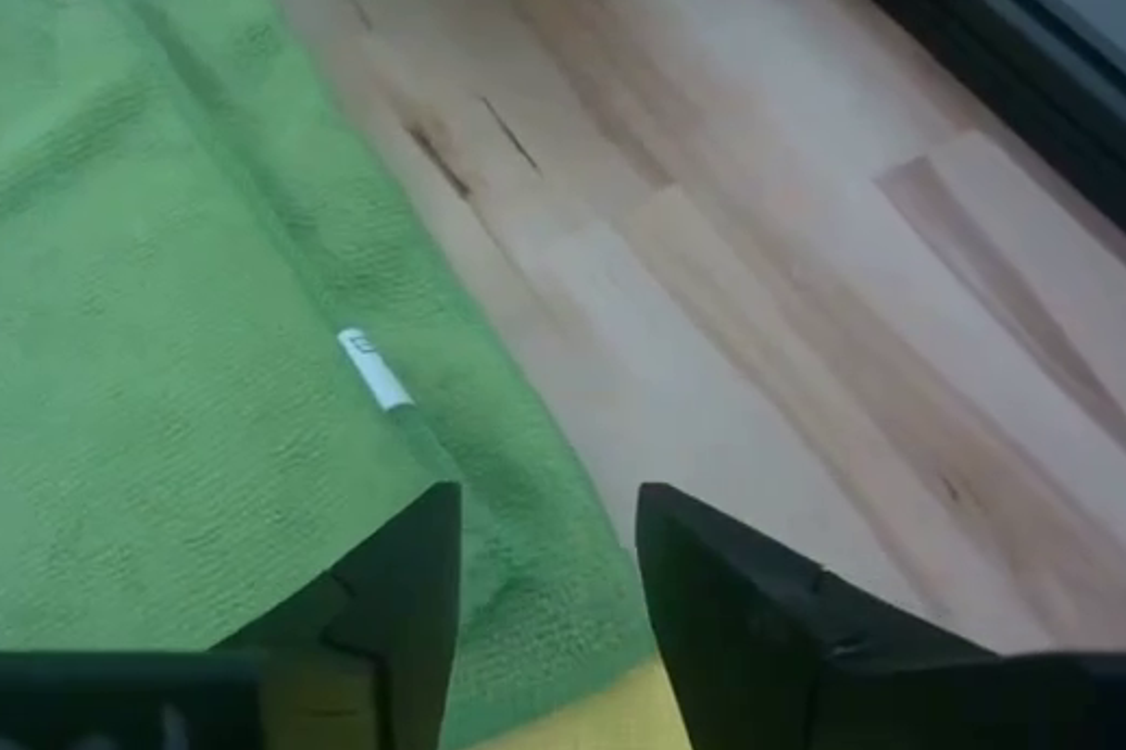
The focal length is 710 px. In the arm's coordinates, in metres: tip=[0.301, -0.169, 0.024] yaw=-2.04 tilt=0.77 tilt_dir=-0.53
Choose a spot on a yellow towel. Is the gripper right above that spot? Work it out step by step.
Yellow towel: at (614, 733)
Where the gripper would land: (530, 544)
Error right in the image ≈ 0.016 m
Error up in the image ≈ -0.033 m
Image right, in the arm's axes = (cos(yaw), sin(yaw)) = (cos(-2.04), sin(-2.04)) = (-0.452, -0.892)
Image up, in the arm's axes = (-sin(yaw), cos(yaw)) = (0.892, -0.452)
Move = error right · image right + error up · image up = 0.016 · (-0.452, -0.892) + (-0.033) · (0.892, -0.452) = (-0.037, 0.001) m
New position = tip + move = (0.301, -0.169) + (-0.037, 0.001) = (0.264, -0.168) m
Length of the move = √((-0.037)² + 0.001²) = 0.037 m
Lined up (within 0.02 m)? 0.037 ≥ 0.02, so no
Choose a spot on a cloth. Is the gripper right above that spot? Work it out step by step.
Cloth: at (101, 222)
Where the gripper would land: (530, 544)
Error right in the image ≈ -0.102 m
Error up in the image ≈ 0.079 m
Image right, in the arm's axes = (cos(yaw), sin(yaw)) = (cos(-2.04), sin(-2.04)) = (-0.452, -0.892)
Image up, in the arm's axes = (-sin(yaw), cos(yaw)) = (0.892, -0.452)
Move = error right · image right + error up · image up = -0.102 · (-0.452, -0.892) + 0.079 · (0.892, -0.452) = (0.117, 0.055) m
New position = tip + move = (0.301, -0.169) + (0.117, 0.055) = (0.418, -0.114) m
Length of the move = √(0.117² + 0.055²) = 0.129 m
Lined up (within 0.02 m)? 0.129 ≥ 0.02, so no
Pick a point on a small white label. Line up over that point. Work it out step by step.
Small white label: at (385, 390)
Where the gripper would land: (530, 544)
Error right in the image ≈ -0.029 m
Error up in the image ≈ 0.033 m
Image right, in the arm's axes = (cos(yaw), sin(yaw)) = (cos(-2.04), sin(-2.04)) = (-0.452, -0.892)
Image up, in the arm's axes = (-sin(yaw), cos(yaw)) = (0.892, -0.452)
Move = error right · image right + error up · image up = -0.029 · (-0.452, -0.892) + 0.033 · (0.892, -0.452) = (0.043, 0.011) m
New position = tip + move = (0.301, -0.169) + (0.043, 0.011) = (0.344, -0.158) m
Length of the move = √(0.043² + 0.011²) = 0.044 m
Lined up before the move (within 0.02 m)? 0.044 ≥ 0.02, so no
